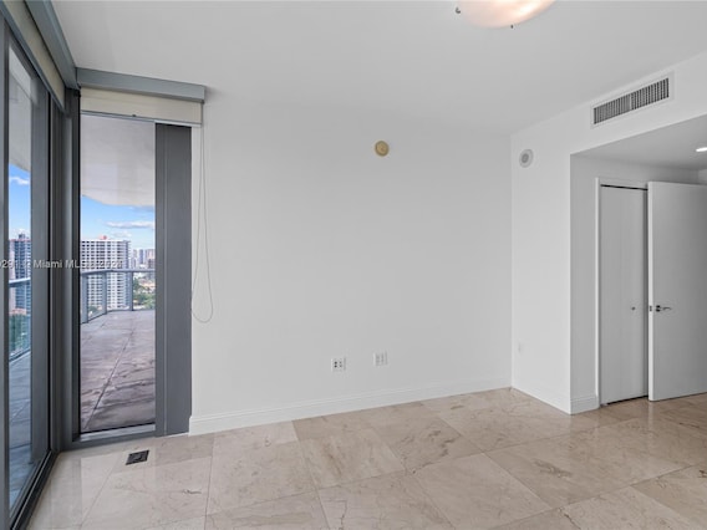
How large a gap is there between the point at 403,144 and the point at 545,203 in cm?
135

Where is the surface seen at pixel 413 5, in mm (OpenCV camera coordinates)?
(293, -1256, 1854)

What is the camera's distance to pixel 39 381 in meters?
2.34

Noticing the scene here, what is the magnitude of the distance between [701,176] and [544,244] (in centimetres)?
187

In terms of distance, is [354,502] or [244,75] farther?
[244,75]

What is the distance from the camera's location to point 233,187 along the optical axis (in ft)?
9.49

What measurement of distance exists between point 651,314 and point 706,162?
1433 millimetres

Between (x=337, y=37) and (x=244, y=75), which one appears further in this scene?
(x=244, y=75)

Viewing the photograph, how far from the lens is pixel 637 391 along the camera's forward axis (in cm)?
347

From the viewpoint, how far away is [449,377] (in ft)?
11.7

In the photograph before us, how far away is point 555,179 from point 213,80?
279cm

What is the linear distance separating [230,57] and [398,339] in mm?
2459

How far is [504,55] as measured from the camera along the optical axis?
228 centimetres

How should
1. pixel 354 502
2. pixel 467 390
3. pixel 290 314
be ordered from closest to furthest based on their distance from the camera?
pixel 354 502 → pixel 290 314 → pixel 467 390

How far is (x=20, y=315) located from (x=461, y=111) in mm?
3205

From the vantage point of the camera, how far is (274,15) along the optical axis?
196 centimetres

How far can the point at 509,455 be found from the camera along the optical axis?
2482 mm

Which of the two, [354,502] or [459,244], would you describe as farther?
[459,244]

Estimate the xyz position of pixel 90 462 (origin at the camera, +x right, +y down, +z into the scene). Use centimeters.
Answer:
(-165, 124, 245)

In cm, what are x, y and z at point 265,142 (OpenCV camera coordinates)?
(-67, -94, 297)

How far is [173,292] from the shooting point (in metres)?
2.77

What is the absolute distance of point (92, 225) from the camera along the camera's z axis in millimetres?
2630

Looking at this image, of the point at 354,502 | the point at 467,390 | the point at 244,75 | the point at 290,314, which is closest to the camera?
the point at 354,502
